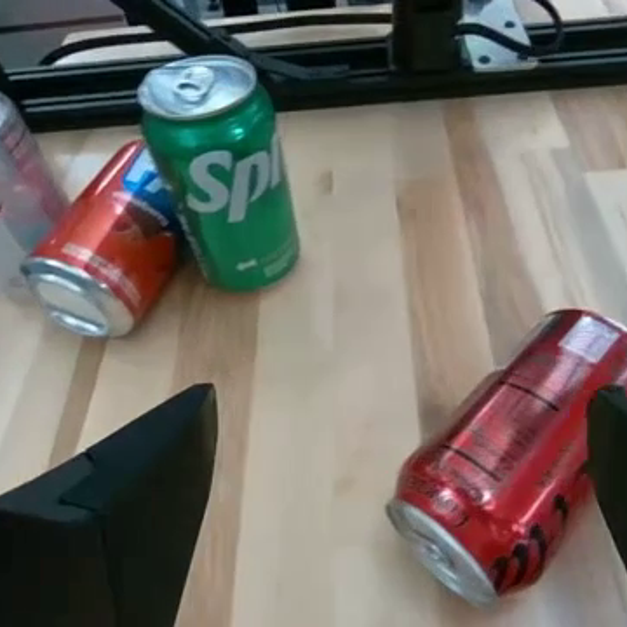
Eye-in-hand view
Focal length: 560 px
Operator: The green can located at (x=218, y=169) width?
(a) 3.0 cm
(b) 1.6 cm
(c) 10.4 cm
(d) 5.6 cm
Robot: (d)
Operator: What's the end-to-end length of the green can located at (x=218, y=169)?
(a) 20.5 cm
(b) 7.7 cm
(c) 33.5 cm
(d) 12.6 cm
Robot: (d)
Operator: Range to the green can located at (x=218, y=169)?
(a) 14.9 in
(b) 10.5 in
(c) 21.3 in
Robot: (b)
